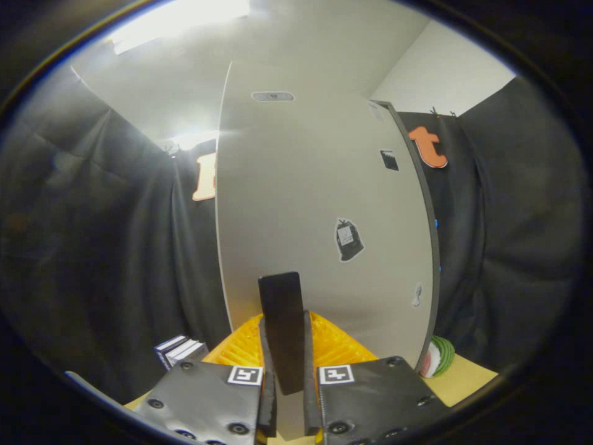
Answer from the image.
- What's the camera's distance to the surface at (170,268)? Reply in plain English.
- Depth: 0.82 m.
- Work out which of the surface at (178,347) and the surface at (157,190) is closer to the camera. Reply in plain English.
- The surface at (178,347) is closer.
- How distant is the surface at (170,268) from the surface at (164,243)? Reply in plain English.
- 0.14 m or so.
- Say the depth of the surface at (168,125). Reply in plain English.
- 1.84 m, roughly.
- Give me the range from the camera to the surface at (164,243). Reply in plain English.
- 0.82 m, roughly.
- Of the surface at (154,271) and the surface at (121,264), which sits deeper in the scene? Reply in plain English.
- The surface at (154,271) lies farther out.
